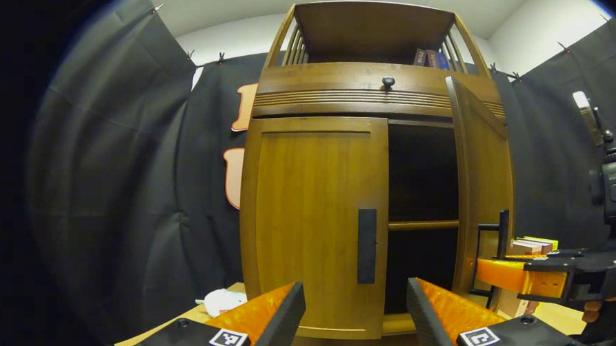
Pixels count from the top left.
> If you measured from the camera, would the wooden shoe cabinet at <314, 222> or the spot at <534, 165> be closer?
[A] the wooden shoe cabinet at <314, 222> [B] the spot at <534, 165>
[A]
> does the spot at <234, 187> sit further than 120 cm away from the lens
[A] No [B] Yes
[A]
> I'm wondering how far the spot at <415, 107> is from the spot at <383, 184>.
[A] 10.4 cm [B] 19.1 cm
[B]
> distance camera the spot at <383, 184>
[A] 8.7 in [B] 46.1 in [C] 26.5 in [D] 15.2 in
[D]
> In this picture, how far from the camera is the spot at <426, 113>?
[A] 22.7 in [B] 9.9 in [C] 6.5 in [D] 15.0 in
[D]
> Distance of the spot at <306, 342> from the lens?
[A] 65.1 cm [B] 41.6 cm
[B]
